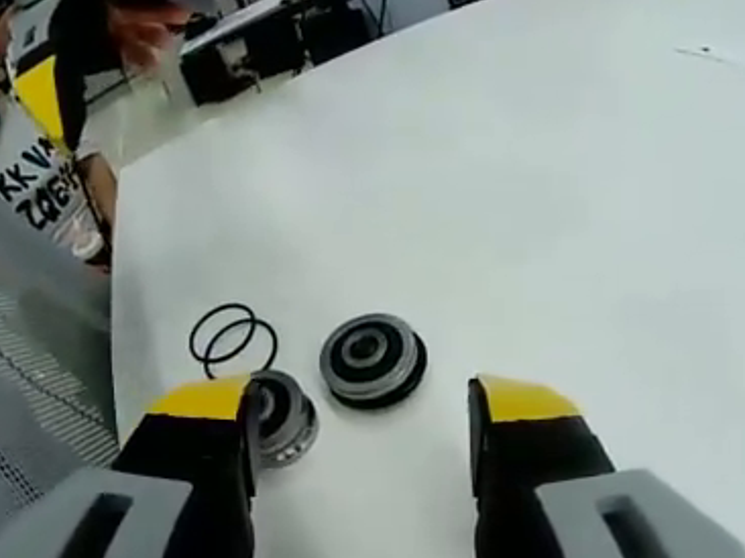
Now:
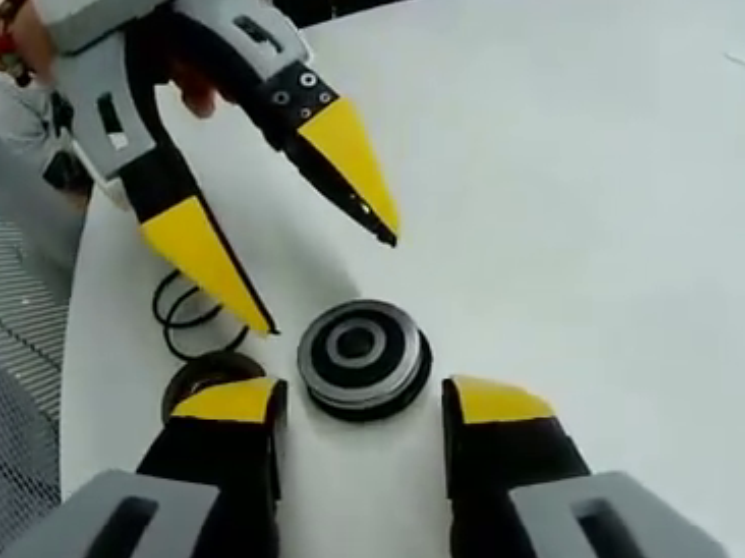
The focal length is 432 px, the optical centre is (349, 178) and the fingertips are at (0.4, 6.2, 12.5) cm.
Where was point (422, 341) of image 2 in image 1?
[417, 341]
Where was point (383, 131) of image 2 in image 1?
[368, 168]
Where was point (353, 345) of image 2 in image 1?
[362, 349]
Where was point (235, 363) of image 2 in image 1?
[267, 377]
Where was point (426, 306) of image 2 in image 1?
[424, 316]
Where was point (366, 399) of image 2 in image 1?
[375, 390]
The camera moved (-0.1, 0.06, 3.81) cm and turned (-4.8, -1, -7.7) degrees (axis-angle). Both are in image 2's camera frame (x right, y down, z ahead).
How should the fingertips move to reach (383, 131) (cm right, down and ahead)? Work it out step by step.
Match in image 1: (368, 168)
Lens distortion: small
Without the rotation = (368, 168) rotated by (4.8, 1, 7.7) degrees = (379, 135)
Shift in x = 379 - 383 = -4 px, too small to triangulate
Estimated depth ≈ 29.1 cm
Right of the camera = (x - centre x) × depth / focal length = (383 - 349) × 29.1 / 432 = 2.3 cm
Down from the camera = (y - centre y) × depth / focal length = (131 - 178) × 29.1 / 432 = -3.2 cm
From the fingertips = (right, down, depth) - fingertips = (2.3, -3.2, 29.1) - (0.4, 6.2, 12.5) = (1.9, -9.4, 16.6) cm
Is that point where the fingertips would close? no
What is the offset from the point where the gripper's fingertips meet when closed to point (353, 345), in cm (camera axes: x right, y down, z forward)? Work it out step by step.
Match in image 1: (362, 349)
Lens distortion: too large to triangulate
Estimated depth ≈ 13.4 cm
Right of the camera ≈ 0.1 cm
Down from the camera ≈ 5.5 cm
From the fingertips = (right, down, depth) - fingertips = (0.1, 5.5, 13.4) - (0.4, 6.2, 12.5) = (-0.3, -0.7, 0.9) cm
Is that point where the fingertips would close? maybe
